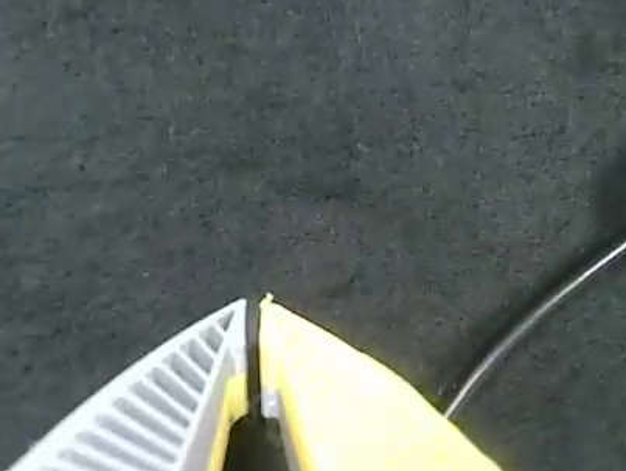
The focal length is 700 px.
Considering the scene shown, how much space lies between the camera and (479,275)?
5.41 inches

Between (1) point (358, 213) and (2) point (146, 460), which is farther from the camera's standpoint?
(1) point (358, 213)

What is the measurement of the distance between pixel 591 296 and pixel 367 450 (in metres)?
0.07

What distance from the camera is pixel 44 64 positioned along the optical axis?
0.12 m

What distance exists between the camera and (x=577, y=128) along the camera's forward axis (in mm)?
144

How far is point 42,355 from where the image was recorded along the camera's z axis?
0.403 feet

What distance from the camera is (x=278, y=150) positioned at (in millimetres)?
131

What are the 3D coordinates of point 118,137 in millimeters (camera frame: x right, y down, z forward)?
(-35, -18, 126)

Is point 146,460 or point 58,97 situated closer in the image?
point 146,460

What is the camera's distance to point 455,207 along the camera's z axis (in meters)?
0.14

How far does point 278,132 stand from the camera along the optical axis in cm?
13.2

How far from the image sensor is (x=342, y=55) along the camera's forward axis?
5.31 inches

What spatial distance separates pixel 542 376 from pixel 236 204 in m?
0.07

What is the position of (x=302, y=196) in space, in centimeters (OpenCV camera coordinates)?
(-0.2, -0.7, 13.1)

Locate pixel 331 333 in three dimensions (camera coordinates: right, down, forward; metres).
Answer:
(0.003, 0.018, 0.131)

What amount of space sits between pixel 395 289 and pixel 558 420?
0.133ft

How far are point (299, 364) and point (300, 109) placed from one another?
49mm

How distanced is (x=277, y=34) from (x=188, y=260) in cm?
4.6

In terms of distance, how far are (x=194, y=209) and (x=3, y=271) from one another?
3.5cm

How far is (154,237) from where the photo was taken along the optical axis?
127 mm

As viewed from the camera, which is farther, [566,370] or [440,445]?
[566,370]
